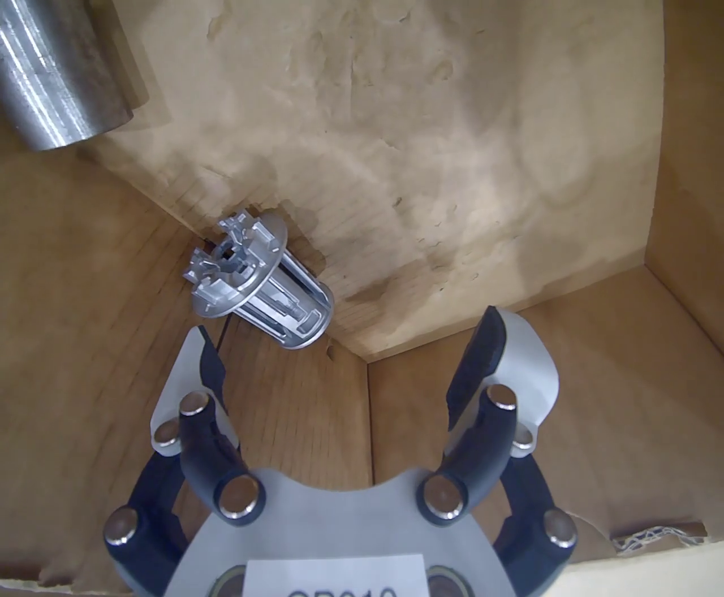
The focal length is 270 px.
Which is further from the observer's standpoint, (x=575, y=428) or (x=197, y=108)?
(x=575, y=428)

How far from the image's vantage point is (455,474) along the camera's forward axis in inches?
2.42

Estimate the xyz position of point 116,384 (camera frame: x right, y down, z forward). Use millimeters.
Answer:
(-88, 31, 99)

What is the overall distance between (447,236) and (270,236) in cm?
9.8

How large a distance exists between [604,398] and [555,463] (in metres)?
0.047

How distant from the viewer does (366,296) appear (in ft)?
0.635

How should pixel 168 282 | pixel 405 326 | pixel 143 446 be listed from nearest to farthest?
1. pixel 143 446
2. pixel 168 282
3. pixel 405 326

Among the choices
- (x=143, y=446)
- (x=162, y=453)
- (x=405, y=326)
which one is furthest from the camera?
(x=405, y=326)

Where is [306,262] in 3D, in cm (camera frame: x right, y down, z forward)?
(-2.9, -2.2, 17.0)

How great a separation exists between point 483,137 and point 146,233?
0.164 metres

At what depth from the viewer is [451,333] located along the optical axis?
0.227 m

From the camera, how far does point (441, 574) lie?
0.048m

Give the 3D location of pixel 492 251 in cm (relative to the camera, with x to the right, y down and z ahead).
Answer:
(8.5, -2.9, 16.3)

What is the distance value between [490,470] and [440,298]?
0.142 m

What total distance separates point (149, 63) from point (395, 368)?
0.799 feet

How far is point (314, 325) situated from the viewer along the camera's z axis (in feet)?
0.503

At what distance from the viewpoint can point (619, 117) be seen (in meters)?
0.106

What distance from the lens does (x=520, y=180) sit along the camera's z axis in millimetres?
130

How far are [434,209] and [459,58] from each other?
6.5 centimetres

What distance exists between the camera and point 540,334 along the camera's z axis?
0.612 ft

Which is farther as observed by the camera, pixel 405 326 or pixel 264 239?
pixel 405 326

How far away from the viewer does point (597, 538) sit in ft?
0.397
